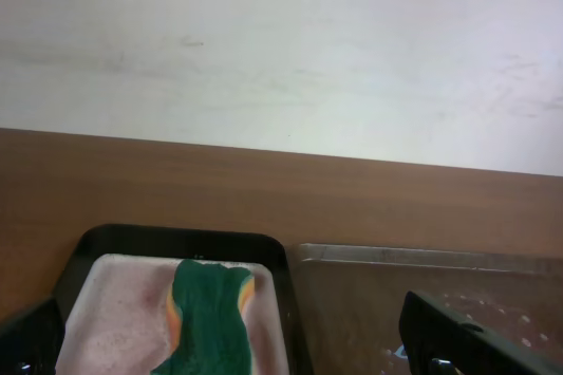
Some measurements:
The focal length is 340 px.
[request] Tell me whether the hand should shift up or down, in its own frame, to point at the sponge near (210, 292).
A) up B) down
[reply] B
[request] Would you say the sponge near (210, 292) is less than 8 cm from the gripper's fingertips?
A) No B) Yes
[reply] A
